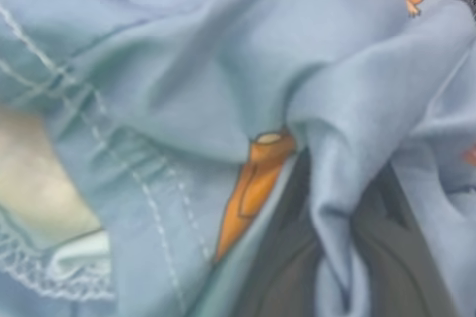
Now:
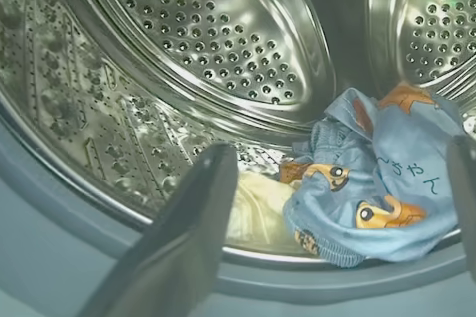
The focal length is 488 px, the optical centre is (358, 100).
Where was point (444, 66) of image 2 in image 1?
hidden
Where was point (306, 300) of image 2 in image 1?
hidden
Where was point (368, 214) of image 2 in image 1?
hidden
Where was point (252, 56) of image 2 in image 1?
hidden
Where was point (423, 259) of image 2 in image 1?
hidden
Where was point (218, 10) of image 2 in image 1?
hidden
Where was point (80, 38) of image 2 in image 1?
hidden
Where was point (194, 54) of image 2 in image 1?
hidden
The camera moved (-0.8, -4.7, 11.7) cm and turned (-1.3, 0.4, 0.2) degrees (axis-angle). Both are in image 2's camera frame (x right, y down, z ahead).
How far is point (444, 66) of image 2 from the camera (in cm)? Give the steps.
Same point in image 1: hidden, so can't triangulate
Depth ≈ 52.7 cm
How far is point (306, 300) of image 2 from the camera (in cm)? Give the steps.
Same point in image 1: hidden, so can't triangulate
Depth ≈ 24.9 cm
